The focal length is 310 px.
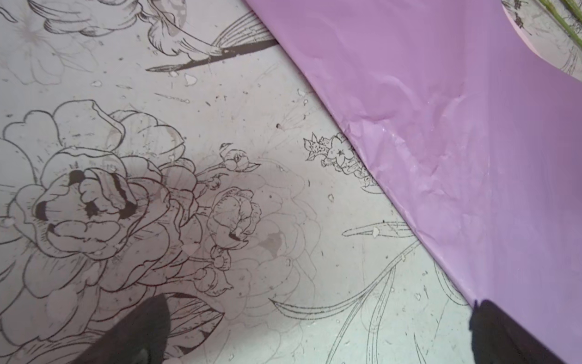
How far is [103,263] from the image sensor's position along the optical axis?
162mm

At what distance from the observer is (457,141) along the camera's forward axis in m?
0.242

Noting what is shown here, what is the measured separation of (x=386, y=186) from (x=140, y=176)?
0.151 meters

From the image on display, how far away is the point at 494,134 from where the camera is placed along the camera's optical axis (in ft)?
0.841

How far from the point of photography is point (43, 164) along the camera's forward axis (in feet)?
0.533

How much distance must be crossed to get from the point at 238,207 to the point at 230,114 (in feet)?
0.174

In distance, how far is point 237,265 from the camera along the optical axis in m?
0.178

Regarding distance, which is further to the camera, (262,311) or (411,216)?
(411,216)

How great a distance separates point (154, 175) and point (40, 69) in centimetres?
7.8

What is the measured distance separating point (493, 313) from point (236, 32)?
0.650 ft

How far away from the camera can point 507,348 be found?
0.078m

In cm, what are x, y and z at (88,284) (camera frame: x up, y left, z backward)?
(-4.2, 9.2, -16.0)

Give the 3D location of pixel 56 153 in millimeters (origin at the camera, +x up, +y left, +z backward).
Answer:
(15, 115, -165)

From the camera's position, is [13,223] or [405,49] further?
[405,49]

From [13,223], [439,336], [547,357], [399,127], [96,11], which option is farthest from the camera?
[399,127]

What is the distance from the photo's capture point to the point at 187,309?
0.169 meters

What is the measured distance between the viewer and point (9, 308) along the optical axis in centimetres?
15.0

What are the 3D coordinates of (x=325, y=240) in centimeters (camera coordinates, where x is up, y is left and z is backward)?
(-3.2, -2.2, -19.5)

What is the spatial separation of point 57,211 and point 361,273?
0.163 metres

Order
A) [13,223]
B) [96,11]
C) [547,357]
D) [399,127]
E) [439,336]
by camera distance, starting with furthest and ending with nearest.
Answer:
[399,127]
[439,336]
[96,11]
[13,223]
[547,357]

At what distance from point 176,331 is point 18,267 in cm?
7.3

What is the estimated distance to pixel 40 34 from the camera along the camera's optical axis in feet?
0.565
